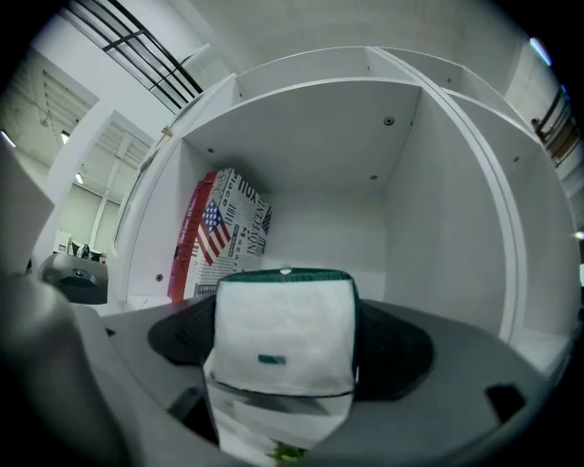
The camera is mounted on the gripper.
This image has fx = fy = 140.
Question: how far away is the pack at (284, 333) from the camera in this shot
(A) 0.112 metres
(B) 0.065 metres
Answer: (B)

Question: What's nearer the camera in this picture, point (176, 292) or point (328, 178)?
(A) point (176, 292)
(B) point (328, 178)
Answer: (A)

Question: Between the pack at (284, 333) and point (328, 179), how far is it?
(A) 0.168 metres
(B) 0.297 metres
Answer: (B)

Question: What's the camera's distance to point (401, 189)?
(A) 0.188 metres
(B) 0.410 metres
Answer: (A)

